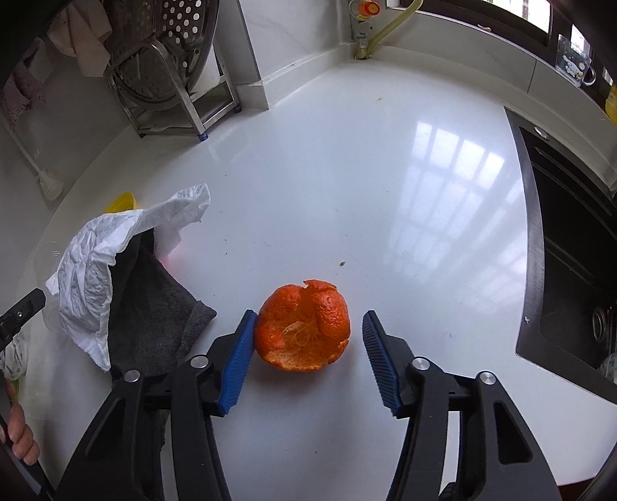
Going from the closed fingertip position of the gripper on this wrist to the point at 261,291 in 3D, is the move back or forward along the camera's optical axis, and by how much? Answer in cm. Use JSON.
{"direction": "forward", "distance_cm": 2.2}

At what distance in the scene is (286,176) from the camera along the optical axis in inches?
7.77

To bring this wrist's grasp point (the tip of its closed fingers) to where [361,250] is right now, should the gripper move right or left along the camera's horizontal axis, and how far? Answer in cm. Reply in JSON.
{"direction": "right", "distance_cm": 3.3}

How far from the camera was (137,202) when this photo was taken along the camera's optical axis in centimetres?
22.1

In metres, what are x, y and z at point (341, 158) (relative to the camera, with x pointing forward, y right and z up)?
(0.200, 0.029, 0.095)

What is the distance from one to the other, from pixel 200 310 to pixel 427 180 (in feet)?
0.664

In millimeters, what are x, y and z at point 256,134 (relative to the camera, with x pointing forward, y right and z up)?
(239, -61, 147)

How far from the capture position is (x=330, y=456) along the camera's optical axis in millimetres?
101

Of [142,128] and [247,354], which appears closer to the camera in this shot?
[247,354]

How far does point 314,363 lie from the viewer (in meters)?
0.103

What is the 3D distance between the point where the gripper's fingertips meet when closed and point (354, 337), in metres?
0.026

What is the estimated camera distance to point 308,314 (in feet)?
0.353

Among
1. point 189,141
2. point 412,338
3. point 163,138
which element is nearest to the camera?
point 412,338

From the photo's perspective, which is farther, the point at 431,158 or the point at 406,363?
the point at 431,158

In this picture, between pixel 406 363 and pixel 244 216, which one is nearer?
pixel 406 363

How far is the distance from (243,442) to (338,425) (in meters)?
0.059

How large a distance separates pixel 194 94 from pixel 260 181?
156 millimetres

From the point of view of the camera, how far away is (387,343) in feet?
0.287

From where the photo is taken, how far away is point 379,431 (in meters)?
0.104

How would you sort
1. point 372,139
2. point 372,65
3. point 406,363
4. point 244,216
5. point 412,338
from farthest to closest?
1. point 372,65
2. point 372,139
3. point 244,216
4. point 412,338
5. point 406,363

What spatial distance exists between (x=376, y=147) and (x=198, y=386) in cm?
22.9

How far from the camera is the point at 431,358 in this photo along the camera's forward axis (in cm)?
11.8

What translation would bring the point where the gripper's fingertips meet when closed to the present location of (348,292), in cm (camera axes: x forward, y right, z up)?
(1.5, 2.3, 1.8)

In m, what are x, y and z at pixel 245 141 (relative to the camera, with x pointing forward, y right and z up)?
(0.234, -0.072, 0.136)

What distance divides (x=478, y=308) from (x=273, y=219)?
6.37 inches

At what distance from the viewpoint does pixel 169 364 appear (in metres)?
0.112

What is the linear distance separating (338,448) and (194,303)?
123 millimetres
